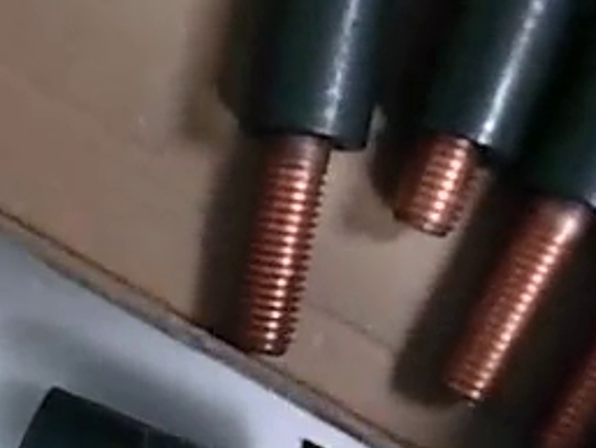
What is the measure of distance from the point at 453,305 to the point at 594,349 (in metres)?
0.021

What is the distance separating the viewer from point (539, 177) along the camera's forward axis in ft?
0.475

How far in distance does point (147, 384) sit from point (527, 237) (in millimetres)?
58

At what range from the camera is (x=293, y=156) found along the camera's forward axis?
14.2cm

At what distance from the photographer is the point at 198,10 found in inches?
5.99

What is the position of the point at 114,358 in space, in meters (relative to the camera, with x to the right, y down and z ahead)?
(-0.027, 0.020, 0.151)

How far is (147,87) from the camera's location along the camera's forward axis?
151 millimetres

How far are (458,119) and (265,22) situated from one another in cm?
2.9

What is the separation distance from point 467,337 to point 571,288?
0.018 meters

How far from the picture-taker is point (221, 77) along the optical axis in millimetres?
152

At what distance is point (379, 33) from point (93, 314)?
0.184ft

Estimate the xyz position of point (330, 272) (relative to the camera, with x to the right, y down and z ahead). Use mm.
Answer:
(5, 7, 154)

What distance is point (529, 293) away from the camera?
0.147 m

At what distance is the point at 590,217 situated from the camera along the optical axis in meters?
0.146

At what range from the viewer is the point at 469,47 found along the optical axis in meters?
0.142

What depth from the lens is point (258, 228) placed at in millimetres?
145

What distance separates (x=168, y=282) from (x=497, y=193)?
0.050 meters

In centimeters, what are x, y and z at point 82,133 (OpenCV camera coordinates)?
(-3.1, -1.3, 15.1)
